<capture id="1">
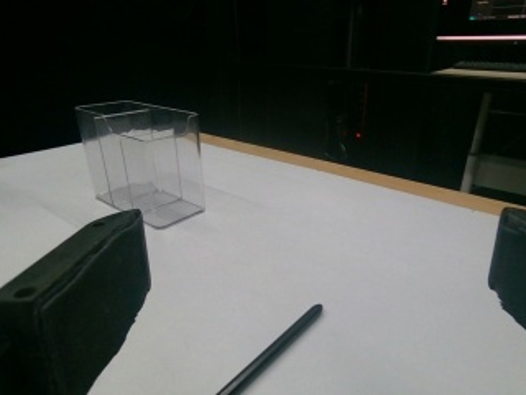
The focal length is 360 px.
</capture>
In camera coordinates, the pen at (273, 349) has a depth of 8.0 in.
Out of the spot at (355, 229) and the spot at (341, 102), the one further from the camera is the spot at (341, 102).
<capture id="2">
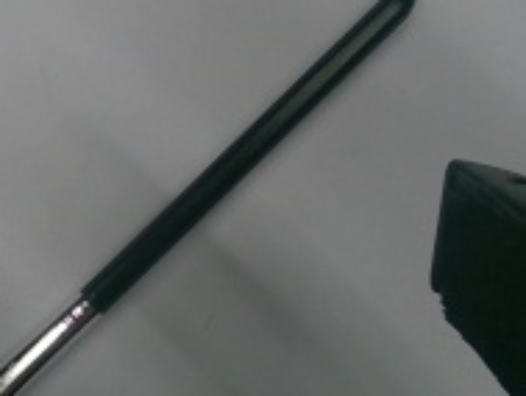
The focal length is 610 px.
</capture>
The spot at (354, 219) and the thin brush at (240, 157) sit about 1.2 in from each other.
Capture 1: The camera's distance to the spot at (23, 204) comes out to 15.7 in.
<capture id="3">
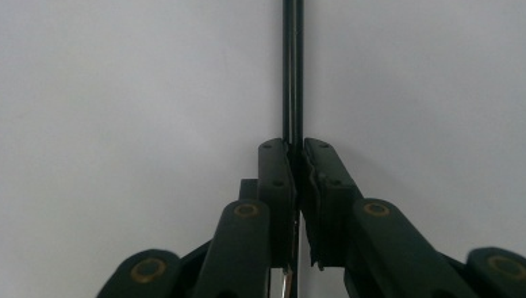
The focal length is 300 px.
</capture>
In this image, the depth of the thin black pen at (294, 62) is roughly 4.2 in.
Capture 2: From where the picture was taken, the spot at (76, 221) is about 5.4 in away.
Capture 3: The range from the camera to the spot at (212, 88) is 4.5 in.
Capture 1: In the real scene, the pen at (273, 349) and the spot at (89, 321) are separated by 6.1 in, point to point.
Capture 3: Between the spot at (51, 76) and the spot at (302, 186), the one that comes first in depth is the spot at (302, 186).
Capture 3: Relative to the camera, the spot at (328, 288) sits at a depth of 4.0 in.
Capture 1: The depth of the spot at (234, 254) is 12.1 in.
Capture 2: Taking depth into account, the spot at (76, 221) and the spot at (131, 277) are 0.7 in apart.
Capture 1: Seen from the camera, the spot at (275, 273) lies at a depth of 11.0 in.
